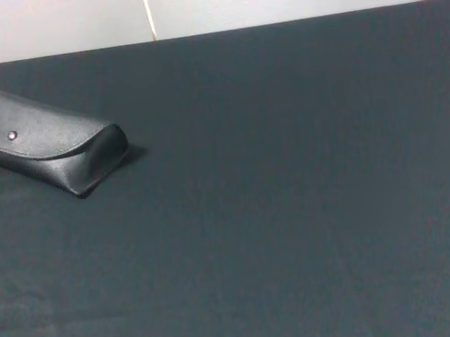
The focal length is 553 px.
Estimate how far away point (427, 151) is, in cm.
47.8
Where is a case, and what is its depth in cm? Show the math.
Location: (40, 140)
Edges: (32, 175), (52, 108)
Size in the image = √((52 − 32)² + (175 − 108)²) = 70 px
Real size ≈ 6.2 cm
Depth = focal length × real size ÷ size in the image = 553 × 6.2 ÷ 70 = 49.0 cm
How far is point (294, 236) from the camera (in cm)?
43.5
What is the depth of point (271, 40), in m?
0.62
